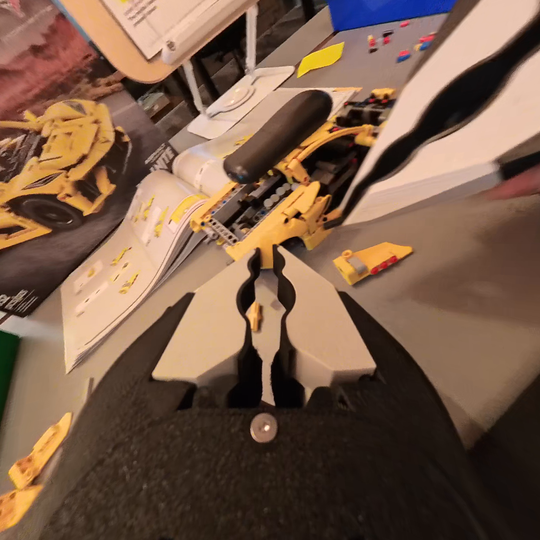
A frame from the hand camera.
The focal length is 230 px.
how far away is the grey tabletop at (438,321) from the camera in this shot
Answer: 14.5 cm.
I want to know how far the surface at (40,14) is from the camera.
Answer: 27.3 cm.
Taking depth into account, what's the distance between the open instruction booklet at (117,277) and the grey tabletop at (438,321)?
Answer: 36.7 cm.
Of the two, the surface at (195,294) and the surface at (87,203), which one is farther back?
Answer: The surface at (87,203).
Estimate, in the real 3D scene, the distance from the surface at (119,140) to the surface at (507,109).
Answer: 45.8 cm.
